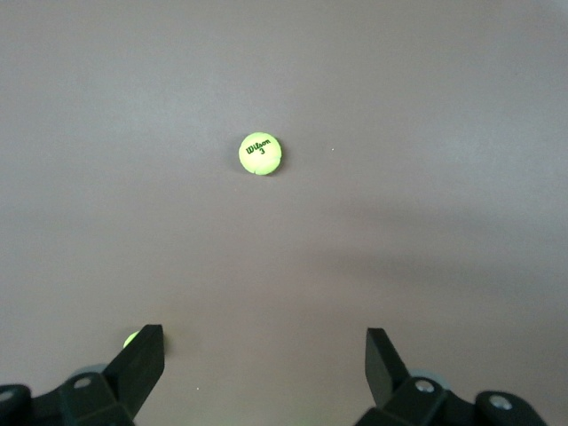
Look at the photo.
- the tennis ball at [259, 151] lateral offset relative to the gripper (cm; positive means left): 3
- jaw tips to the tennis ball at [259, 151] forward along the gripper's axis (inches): 15
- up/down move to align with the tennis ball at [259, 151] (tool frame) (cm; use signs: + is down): -13
